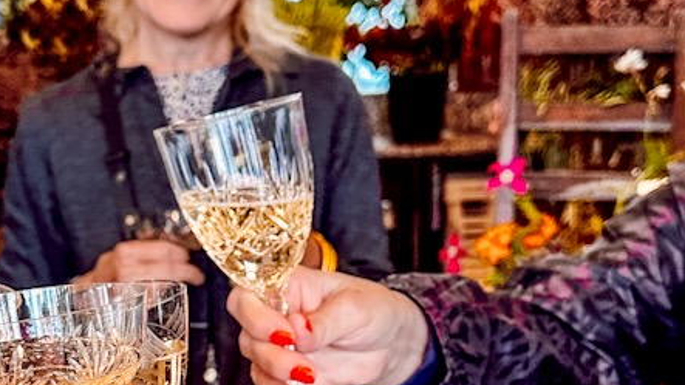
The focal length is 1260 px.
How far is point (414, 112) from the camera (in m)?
5.043
